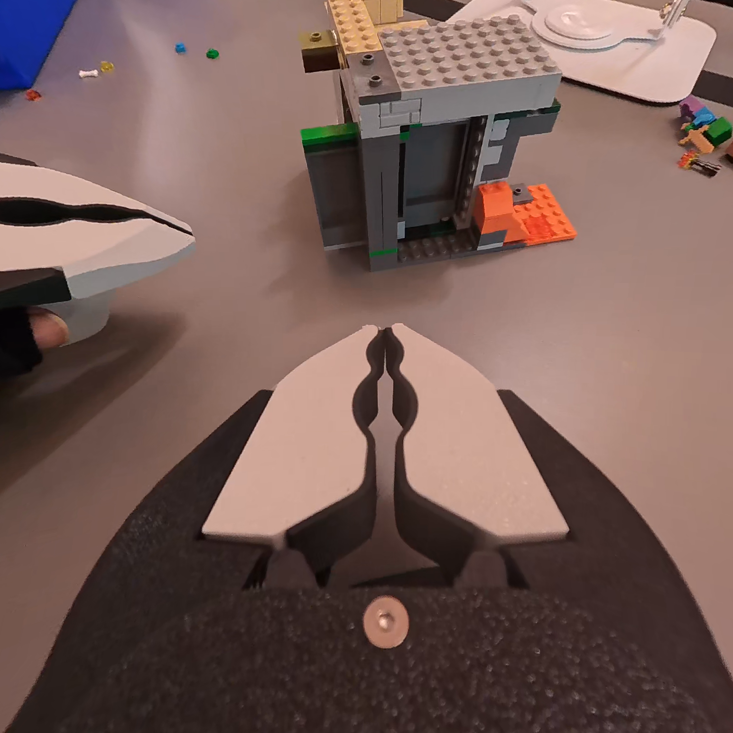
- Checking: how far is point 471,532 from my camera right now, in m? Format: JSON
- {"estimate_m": 0.06}
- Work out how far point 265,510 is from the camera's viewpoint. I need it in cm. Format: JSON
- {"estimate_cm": 7}
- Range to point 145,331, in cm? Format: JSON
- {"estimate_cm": 21}
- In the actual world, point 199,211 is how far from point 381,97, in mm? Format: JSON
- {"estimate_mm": 163}
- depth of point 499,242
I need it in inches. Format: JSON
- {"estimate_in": 9}
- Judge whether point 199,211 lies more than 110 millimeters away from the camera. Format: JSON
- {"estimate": true}
